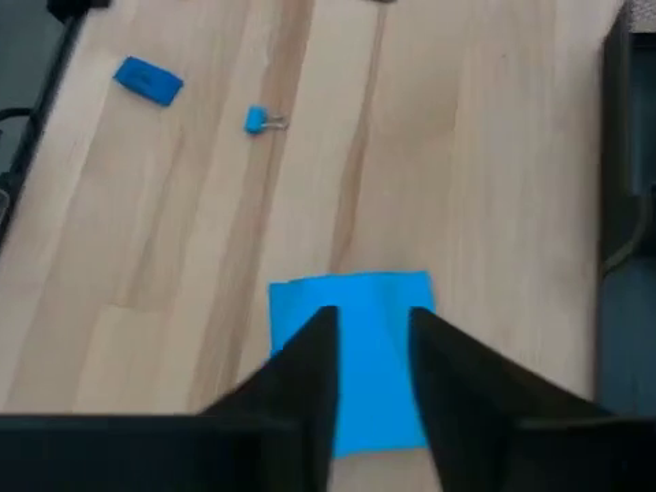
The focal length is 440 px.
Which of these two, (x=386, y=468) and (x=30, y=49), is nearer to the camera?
(x=386, y=468)

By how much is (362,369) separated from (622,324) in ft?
0.38

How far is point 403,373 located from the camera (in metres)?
0.20

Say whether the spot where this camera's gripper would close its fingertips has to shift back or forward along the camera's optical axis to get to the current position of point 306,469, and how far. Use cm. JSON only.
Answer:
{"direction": "back", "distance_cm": 5.3}

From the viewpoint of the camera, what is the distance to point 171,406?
0.752ft

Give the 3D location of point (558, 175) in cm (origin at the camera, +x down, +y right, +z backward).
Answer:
(-3.4, 11.3, -21.6)

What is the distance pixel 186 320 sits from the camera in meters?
0.24

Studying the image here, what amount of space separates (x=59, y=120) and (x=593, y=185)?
0.34m

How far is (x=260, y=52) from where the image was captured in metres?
0.28

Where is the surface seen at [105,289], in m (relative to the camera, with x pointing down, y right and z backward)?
(0.026, -0.132, -0.261)

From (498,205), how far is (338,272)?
8.7 centimetres

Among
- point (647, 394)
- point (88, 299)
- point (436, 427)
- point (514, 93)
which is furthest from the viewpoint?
point (88, 299)

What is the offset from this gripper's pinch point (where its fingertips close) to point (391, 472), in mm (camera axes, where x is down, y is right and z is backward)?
(81, 18, -86)

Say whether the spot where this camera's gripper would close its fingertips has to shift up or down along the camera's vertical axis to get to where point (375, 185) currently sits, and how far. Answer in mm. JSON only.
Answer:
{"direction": "up", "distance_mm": 52}

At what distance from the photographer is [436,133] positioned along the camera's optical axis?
9.38 inches

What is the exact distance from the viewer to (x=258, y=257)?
0.795 feet

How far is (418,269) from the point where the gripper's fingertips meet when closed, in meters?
0.12

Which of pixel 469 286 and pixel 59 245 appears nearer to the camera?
pixel 469 286

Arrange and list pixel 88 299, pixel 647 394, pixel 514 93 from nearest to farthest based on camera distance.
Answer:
pixel 647 394 → pixel 514 93 → pixel 88 299

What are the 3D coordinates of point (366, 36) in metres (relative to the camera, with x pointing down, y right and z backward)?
(-0.127, 0.024, -0.268)

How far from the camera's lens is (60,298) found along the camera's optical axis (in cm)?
26.7

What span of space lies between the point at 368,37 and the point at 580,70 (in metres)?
0.12

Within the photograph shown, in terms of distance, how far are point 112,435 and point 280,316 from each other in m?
0.18

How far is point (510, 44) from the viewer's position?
0.24 m

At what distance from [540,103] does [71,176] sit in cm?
29.0

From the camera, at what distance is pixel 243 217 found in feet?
0.83

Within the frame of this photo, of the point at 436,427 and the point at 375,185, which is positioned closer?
the point at 436,427
